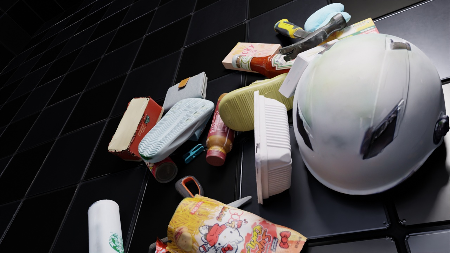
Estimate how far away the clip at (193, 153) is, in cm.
74.1
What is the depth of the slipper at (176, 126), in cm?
76.4
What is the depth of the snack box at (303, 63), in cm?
62.4
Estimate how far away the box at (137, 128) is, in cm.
85.7
